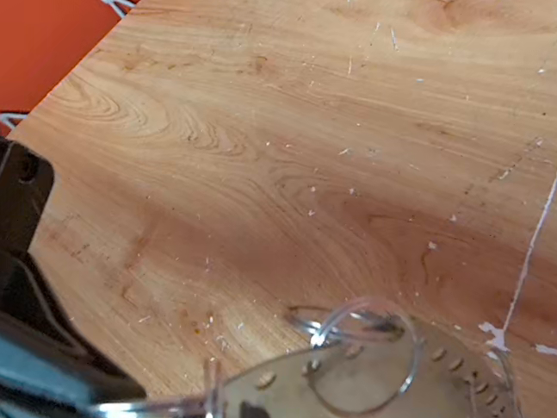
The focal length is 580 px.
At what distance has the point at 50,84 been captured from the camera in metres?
0.714

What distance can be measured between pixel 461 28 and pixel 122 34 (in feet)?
1.391

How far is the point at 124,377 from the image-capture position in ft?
0.335

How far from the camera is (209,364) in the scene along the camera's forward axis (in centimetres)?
33.9

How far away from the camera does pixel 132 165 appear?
0.492 m

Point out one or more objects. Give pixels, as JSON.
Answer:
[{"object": "keyring", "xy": [414, 373]}]

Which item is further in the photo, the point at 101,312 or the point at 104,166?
the point at 104,166

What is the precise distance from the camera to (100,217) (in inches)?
18.41

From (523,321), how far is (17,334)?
238mm

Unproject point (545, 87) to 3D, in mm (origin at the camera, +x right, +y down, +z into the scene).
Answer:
(154, -69, 348)

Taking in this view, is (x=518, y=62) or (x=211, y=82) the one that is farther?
(x=211, y=82)

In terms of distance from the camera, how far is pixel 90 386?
0.094 metres

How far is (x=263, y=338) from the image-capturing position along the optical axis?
33.4 centimetres

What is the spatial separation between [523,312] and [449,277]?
0.122ft

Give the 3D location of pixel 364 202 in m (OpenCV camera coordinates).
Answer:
(0.050, -0.006, 0.358)

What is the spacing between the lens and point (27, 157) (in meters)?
0.162

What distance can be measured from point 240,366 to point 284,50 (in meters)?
0.265

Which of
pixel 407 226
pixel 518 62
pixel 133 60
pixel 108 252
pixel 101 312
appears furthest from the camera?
pixel 133 60
